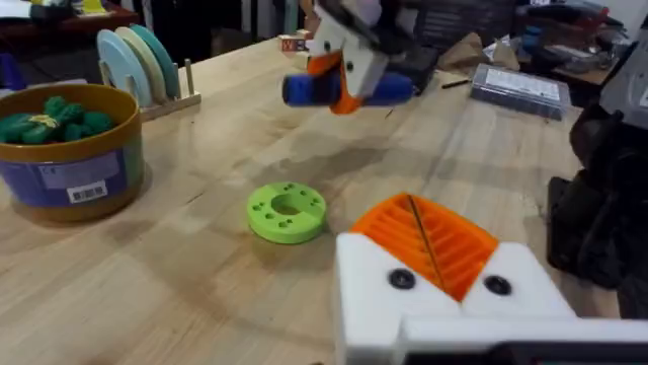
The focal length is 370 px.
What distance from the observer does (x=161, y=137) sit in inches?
20.83

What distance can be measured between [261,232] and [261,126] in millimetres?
256

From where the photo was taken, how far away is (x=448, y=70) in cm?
94.7

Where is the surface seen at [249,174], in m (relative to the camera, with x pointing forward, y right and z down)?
(0.480, -0.093, -0.015)

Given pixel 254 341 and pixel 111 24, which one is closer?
pixel 254 341

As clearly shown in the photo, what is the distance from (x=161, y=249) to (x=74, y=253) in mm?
77

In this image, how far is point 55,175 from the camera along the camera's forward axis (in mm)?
331

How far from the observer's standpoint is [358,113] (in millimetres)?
673

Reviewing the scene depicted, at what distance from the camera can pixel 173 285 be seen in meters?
0.33

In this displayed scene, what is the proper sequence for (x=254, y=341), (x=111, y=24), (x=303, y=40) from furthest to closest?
(x=111, y=24)
(x=303, y=40)
(x=254, y=341)

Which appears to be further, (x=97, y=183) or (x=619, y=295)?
(x=619, y=295)

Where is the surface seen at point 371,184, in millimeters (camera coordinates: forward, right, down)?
(495, 67, -3)

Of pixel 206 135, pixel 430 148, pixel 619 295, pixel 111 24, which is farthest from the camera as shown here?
pixel 111 24

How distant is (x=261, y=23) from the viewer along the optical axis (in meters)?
2.56

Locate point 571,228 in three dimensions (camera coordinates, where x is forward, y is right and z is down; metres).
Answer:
(0.429, 0.291, 0.049)

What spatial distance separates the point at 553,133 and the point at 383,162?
0.39m

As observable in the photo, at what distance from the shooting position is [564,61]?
1.23 metres

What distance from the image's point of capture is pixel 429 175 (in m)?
0.53

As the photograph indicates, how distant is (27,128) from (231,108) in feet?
1.04

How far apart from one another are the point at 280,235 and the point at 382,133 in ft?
1.04

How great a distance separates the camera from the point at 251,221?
0.39 meters

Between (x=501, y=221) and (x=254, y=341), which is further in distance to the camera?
(x=501, y=221)

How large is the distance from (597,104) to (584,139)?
39 millimetres
